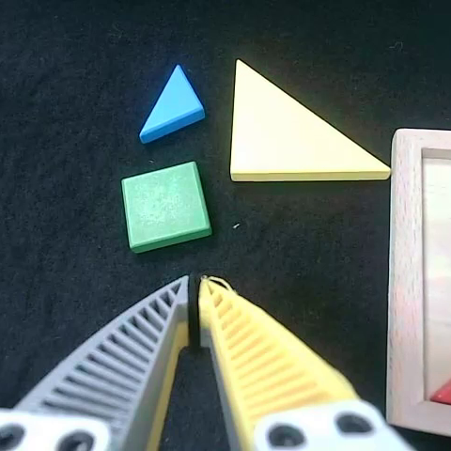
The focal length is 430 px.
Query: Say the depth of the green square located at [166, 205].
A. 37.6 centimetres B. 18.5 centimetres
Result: B
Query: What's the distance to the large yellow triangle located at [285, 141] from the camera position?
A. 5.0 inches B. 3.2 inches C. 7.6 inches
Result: C
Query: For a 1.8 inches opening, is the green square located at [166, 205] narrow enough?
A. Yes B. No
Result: A
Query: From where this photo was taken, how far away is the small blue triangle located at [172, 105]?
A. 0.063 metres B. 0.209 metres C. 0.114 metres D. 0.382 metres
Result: B
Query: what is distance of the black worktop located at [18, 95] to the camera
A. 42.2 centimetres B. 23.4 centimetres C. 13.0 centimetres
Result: B
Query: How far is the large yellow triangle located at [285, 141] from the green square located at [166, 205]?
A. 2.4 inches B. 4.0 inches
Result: A
